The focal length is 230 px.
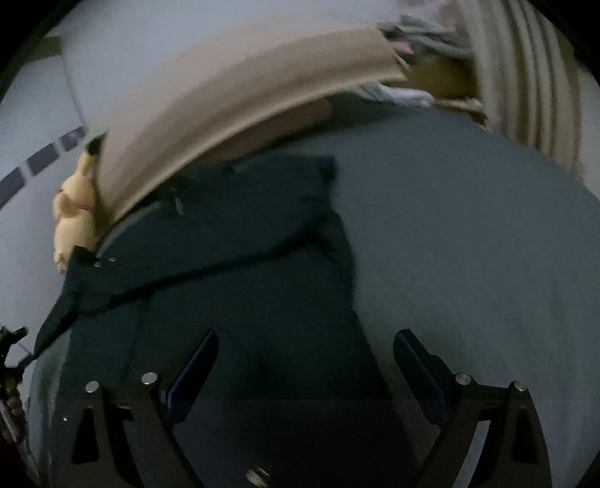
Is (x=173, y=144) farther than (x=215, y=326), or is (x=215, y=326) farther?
(x=173, y=144)

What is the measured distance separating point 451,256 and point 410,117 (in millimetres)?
524

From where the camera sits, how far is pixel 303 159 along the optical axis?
11.15 inches

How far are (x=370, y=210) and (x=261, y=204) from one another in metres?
0.109

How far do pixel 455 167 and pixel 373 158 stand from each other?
11.8cm

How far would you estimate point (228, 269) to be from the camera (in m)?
0.176

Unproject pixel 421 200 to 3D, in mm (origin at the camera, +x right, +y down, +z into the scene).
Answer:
(115, -62, 197)

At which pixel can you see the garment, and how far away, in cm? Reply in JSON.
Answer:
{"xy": [233, 270], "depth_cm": 17.4}

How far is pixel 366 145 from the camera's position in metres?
0.345

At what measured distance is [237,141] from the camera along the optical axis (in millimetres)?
533

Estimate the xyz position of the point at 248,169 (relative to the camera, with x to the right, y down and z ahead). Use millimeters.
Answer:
(-81, -142, 323)

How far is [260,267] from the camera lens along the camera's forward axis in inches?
6.60

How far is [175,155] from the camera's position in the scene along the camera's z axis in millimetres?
494

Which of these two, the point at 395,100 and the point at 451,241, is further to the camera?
the point at 395,100

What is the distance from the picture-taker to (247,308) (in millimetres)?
144

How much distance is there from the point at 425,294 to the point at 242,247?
14.4 centimetres

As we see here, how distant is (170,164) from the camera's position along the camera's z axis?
508mm
